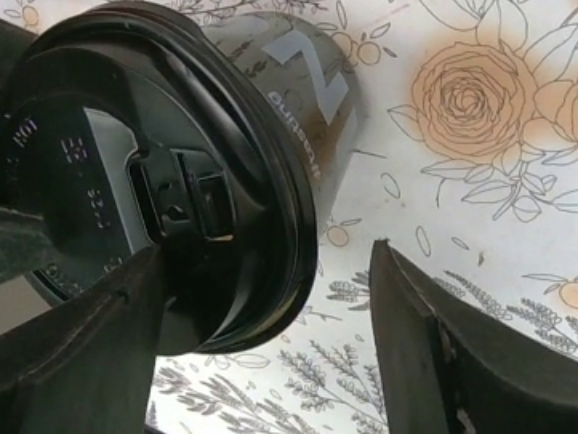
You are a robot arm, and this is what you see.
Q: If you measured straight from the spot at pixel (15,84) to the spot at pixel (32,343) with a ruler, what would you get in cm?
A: 8.4 centimetres.
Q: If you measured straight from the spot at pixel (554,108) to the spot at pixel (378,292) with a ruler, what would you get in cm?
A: 9.9 centimetres.
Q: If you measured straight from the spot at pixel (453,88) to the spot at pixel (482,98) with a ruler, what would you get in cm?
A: 1.0 centimetres.
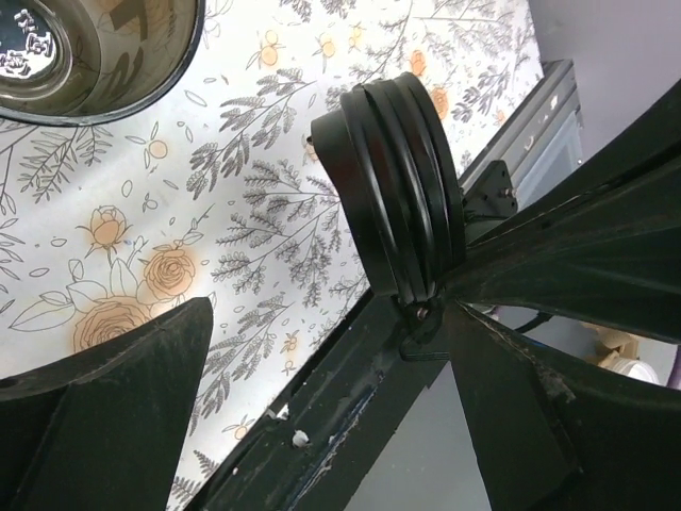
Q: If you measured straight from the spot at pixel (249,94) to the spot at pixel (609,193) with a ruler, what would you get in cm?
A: 19.6 centimetres.
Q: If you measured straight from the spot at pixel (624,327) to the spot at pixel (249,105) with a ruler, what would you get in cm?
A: 21.2 centimetres.
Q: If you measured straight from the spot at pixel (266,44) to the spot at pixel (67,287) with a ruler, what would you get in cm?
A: 17.2 centimetres.
